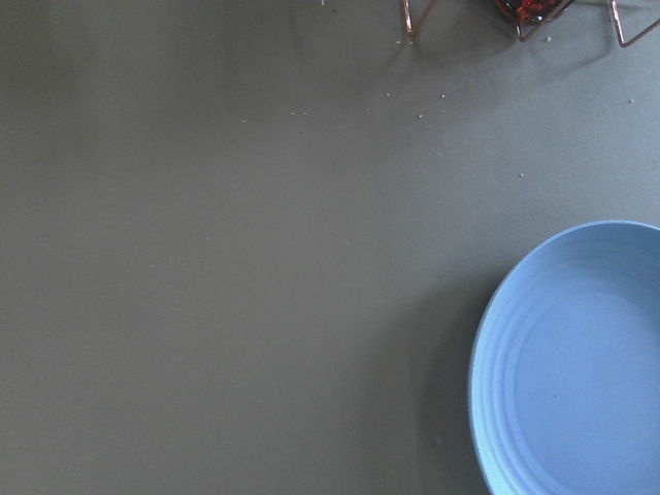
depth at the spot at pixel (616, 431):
11 in
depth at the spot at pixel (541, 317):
11 in
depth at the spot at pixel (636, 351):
11 in
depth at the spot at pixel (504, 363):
10 in
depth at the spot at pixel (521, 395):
10 in
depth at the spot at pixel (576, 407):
11 in
